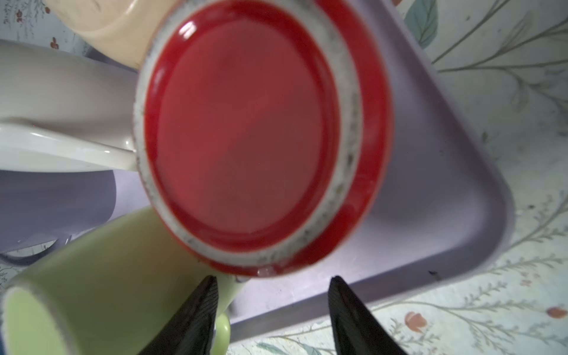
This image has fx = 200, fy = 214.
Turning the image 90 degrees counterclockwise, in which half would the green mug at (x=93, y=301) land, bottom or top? bottom
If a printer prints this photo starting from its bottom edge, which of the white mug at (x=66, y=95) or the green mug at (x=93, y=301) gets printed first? the green mug
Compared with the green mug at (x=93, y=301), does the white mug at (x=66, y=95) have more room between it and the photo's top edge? no
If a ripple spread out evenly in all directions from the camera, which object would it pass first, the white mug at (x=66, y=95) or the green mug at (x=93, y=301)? the green mug
